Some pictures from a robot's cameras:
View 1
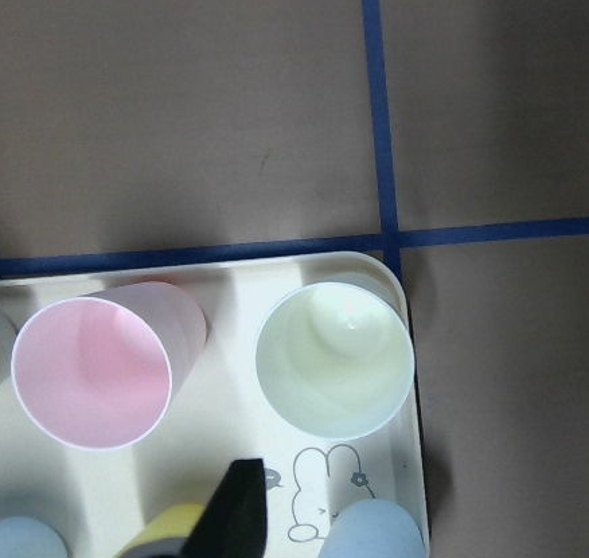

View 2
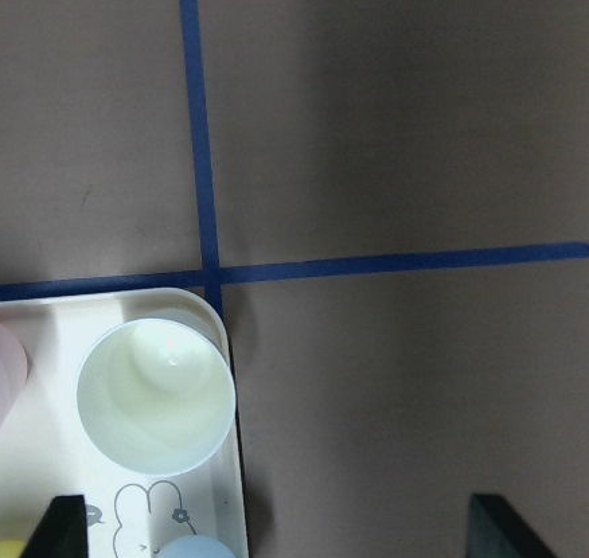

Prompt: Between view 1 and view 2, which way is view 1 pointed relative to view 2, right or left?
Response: left

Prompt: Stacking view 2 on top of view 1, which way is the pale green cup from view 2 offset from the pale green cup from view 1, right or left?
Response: left

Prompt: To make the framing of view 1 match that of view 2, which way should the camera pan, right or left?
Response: right

